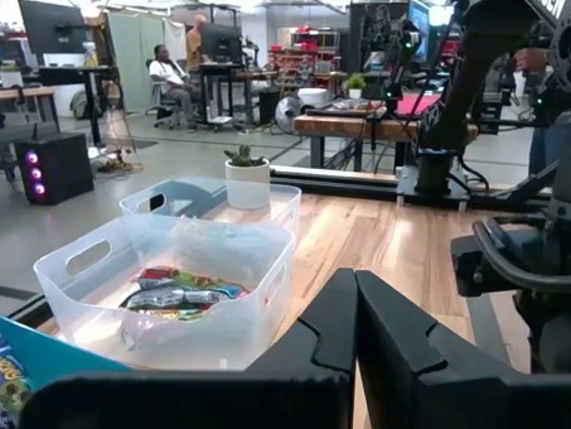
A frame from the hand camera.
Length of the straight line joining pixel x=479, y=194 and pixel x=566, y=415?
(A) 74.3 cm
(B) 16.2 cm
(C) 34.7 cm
A
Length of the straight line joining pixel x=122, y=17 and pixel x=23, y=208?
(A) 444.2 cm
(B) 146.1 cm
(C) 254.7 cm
C
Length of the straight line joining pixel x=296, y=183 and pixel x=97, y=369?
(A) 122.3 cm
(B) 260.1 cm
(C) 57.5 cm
C
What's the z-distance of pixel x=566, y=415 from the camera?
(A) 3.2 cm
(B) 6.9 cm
A
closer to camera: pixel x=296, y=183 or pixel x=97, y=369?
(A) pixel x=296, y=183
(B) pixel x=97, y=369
B
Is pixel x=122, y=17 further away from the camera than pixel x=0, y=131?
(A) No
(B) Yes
B
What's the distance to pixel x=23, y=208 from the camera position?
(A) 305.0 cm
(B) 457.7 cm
A
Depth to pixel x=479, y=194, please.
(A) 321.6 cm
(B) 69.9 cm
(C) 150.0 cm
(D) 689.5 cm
B
